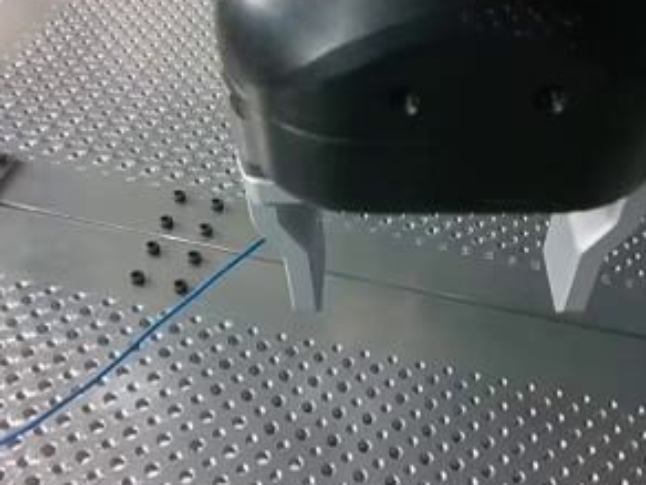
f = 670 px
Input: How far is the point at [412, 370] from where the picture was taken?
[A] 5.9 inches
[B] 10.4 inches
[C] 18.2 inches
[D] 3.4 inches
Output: C
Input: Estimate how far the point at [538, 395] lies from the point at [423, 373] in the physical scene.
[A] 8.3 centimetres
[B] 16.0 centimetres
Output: A
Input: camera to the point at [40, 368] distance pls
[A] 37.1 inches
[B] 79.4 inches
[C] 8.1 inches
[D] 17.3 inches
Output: D
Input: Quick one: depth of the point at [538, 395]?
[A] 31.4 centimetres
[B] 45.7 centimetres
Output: B
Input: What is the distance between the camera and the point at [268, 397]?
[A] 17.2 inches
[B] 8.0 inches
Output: A
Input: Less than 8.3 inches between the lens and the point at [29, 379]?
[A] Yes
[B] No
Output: B
